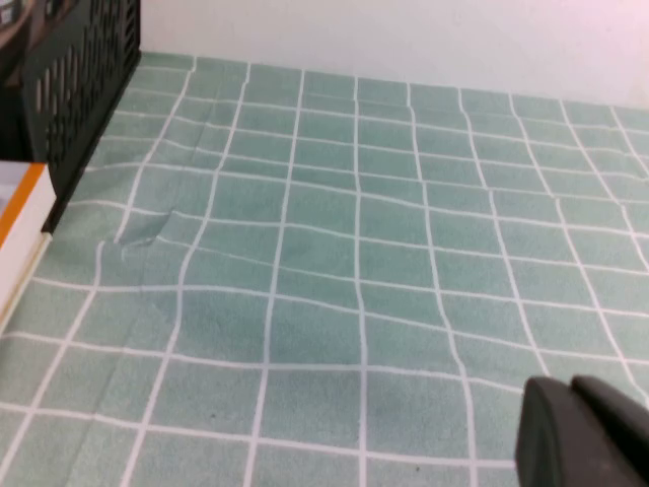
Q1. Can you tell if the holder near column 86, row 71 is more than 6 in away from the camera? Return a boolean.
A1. True

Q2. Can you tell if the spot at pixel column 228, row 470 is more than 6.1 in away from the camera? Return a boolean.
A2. True

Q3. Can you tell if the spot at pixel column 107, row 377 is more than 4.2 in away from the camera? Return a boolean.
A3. True

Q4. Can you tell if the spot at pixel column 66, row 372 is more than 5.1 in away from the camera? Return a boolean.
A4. True

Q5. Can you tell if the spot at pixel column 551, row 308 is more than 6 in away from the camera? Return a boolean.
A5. True

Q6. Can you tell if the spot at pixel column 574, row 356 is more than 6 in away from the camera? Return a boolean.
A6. True

